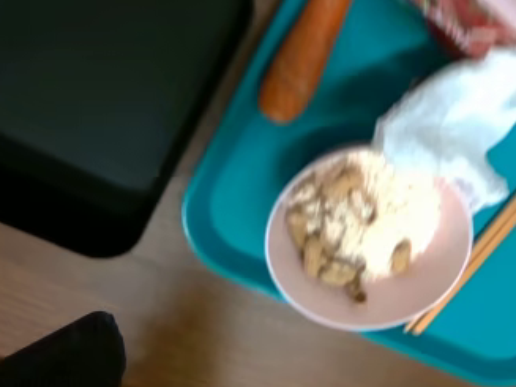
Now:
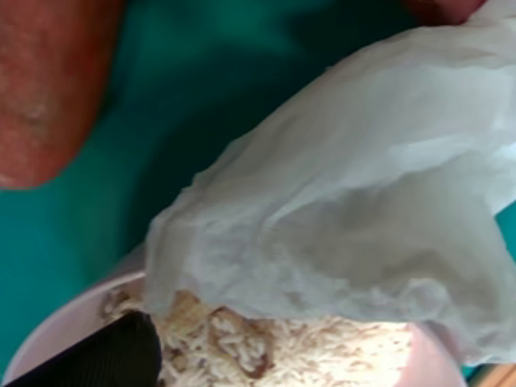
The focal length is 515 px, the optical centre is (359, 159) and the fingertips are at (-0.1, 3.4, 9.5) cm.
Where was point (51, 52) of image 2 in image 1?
[311, 65]
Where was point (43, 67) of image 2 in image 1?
[307, 71]
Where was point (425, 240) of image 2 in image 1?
[460, 145]
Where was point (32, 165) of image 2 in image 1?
[293, 111]
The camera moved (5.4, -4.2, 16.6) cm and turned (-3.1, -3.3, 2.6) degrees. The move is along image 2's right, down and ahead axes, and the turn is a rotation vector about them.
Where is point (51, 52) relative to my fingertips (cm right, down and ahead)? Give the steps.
Same point in image 1: (311, 65)
Lens distortion: small
Without the rotation = (311, 65) rotated by (3.1, 3.3, -2.6) degrees = (336, 38)
Shift in x = 336 - 51 = 285 px
Pixels from centre = 336 - 359 = -23 px
Depth = (focal length * move right - pixels from centre * move ahead) / shift = (515 * 5.4 - (-23) * 16.6) / 285 = (2781 - (-381.8)) / 285 = 3162.8 / 285 = 11.1 cm
Right of the camera = (x - centre x) * depth / focal length = (51 - 359) * 11.1 / 515 = -6.6 cm
Down from the camera = (y - centre y) * depth / focal length = (52 - 159) * 11.1 / 515 = -2.3 cm
Offset = (right, down, depth) - fingertips = (-6.6, -2.3, 11.1) - (-0.1, 3.4, 9.5) = (-6.5, -5.7, 1.6) cm
Is that point where the fingertips would close? no
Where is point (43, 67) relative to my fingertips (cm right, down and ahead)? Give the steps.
Same point in image 1: (307, 71)
Lens distortion: small
Without the rotation = (307, 71) rotated by (3.1, 3.3, -2.6) degrees = (332, 44)
Shift in x = 332 - 43 = 289 px
Pixels from centre = 332 - 359 = -27 px
Depth = (focal length * move right - pixels from centre * move ahead) / shift = (515 * 5.4 - (-27) * 16.6) / 289 = (2781 - (-448.2)) / 289 = 3229.2 / 289 = 11.2 cm
Right of the camera = (x - centre x) * depth / focal length = (43 - 359) * 11.2 / 515 = -6.9 cm
Down from the camera = (y - centre y) * depth / focal length = (67 - 159) * 11.2 / 515 = -2.0 cm
Offset = (right, down, depth) - fingertips = (-6.9, -2.0, 11.2) - (-0.1, 3.4, 9.5) = (-6.8, -5.4, 1.7) cm
Is that point where the fingertips would close? no
